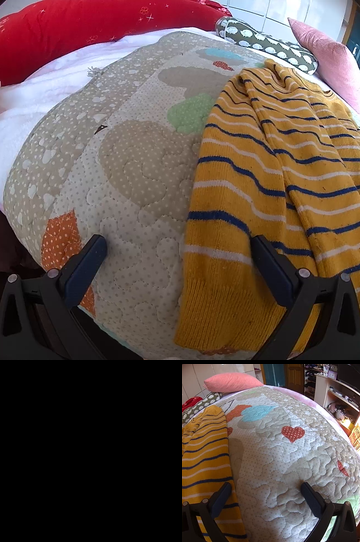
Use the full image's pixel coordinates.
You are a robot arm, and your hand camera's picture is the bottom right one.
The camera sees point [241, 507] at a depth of 8.6 centimetres.
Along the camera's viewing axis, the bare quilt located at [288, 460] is 11.9 centimetres out.
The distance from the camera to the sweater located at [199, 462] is 11.2 centimetres.
